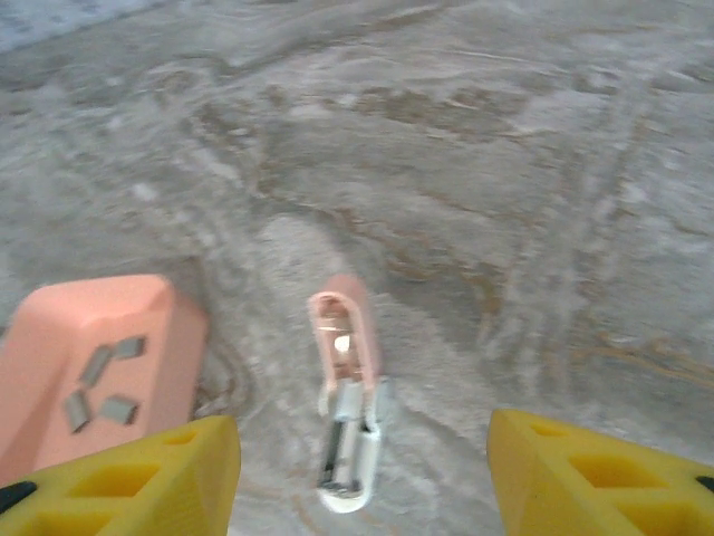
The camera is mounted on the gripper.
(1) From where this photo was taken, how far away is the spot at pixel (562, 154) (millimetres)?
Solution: 251
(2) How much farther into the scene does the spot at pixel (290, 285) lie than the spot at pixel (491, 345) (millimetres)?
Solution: 56
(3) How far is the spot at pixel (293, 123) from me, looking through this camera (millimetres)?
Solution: 338
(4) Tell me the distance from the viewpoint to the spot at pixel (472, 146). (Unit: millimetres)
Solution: 274
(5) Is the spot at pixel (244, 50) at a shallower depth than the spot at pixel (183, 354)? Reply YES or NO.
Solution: NO
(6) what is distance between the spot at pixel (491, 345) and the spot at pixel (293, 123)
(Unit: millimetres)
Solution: 224
